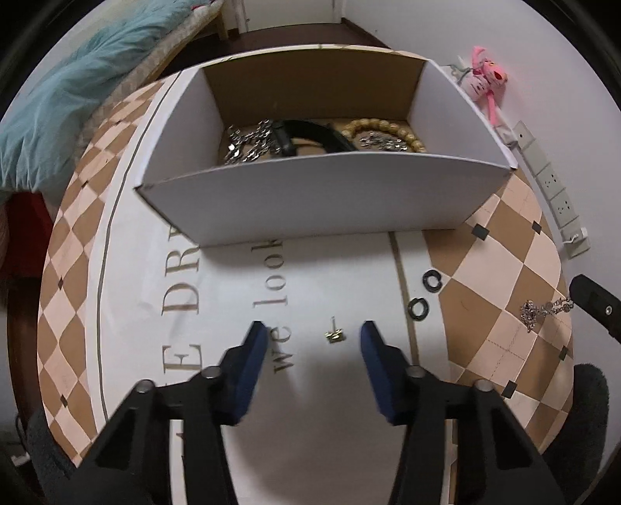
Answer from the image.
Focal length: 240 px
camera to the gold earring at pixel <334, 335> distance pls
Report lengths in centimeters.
12.5 cm
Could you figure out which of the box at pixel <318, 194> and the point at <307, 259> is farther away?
the point at <307, 259>
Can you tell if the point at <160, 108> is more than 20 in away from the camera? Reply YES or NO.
NO
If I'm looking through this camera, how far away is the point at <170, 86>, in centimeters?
23.1 cm
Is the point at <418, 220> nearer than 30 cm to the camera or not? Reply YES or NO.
YES
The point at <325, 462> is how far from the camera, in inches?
4.0 in
